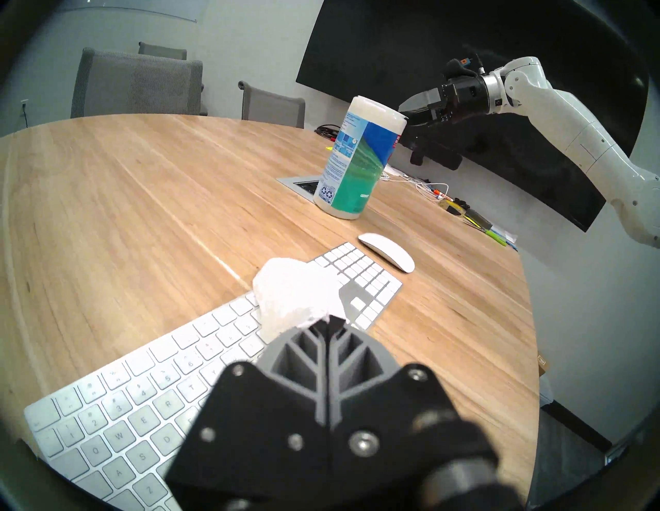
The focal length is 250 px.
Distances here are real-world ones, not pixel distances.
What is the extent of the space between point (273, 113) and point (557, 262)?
1555mm

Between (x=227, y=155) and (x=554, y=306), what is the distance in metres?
1.599

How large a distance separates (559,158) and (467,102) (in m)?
0.825

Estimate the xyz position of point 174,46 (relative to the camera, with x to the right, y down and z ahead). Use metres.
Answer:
(-1.346, -1.806, 1.780)

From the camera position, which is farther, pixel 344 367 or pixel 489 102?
pixel 489 102

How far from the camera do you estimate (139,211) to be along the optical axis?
0.296 meters

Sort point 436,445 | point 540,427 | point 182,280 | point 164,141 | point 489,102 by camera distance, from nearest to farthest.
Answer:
point 436,445
point 182,280
point 489,102
point 164,141
point 540,427

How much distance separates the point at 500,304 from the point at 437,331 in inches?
9.23

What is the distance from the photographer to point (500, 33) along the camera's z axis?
80.8 centimetres

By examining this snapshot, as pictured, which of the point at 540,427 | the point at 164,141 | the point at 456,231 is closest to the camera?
the point at 164,141

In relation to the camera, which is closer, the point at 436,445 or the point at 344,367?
the point at 436,445

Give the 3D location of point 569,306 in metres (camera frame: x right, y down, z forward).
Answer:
(1.241, 0.273, 1.084)

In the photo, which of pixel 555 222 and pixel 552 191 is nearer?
pixel 552 191

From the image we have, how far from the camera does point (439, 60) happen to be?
98.3 centimetres

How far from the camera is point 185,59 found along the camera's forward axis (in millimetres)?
1846

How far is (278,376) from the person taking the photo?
0.256ft

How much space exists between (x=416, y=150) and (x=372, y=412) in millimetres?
1274

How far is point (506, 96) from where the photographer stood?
388mm

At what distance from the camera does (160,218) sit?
0.986 feet

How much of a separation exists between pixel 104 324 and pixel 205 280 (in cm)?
10.0

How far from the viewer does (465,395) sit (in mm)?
250

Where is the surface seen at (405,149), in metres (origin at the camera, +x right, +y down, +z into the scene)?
(0.417, -0.560, 1.310)

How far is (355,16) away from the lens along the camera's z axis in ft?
3.549
